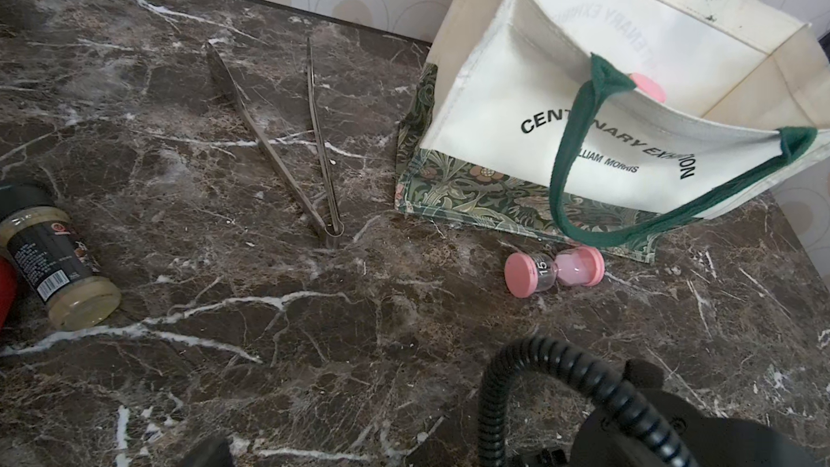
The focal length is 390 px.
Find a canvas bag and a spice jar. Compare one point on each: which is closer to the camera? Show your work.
Canvas bag: pixel (528, 156), depth ≈ 34.9 cm
Spice jar: pixel (32, 225), depth ≈ 26.4 cm
Compare the depths: 26.4 < 34.9
Answer: spice jar
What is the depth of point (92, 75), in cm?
37.2
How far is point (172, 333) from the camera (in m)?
0.294
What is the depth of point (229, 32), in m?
0.451
